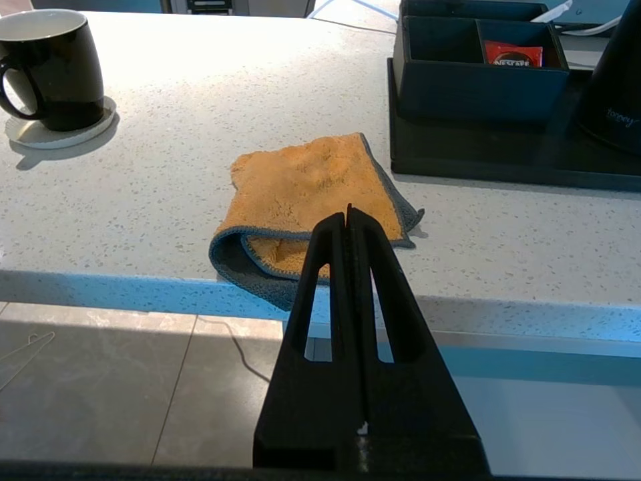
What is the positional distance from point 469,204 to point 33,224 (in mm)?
353

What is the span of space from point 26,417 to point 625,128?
4.533 feet

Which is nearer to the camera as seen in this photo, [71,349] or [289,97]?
[289,97]

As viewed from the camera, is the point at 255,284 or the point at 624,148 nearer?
the point at 255,284

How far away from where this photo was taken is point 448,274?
30.6 cm

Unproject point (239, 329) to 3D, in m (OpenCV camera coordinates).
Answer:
(-0.243, 0.267, 1.269)

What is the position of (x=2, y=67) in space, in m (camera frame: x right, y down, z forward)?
(-0.285, -0.155, 0.375)

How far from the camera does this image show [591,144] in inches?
16.97

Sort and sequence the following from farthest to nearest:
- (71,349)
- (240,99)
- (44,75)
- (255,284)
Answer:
1. (71,349)
2. (240,99)
3. (44,75)
4. (255,284)

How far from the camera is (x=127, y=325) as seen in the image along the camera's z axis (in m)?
1.267

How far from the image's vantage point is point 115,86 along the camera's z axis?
0.497 meters

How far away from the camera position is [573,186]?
15.05 inches

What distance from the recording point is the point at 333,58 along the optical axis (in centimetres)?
56.7

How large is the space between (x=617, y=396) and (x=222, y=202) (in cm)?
128.7

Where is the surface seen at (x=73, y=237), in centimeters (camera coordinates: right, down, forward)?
(-18.9, -0.2, 32.2)

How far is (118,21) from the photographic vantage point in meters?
0.646

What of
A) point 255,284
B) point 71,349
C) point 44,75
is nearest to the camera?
point 255,284

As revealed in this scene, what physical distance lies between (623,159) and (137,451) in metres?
1.148

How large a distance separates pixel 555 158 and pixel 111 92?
0.479 metres

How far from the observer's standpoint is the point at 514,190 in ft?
1.240

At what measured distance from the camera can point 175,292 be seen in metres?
0.301

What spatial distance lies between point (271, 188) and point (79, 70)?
24.7cm

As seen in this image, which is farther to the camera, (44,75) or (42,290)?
(44,75)
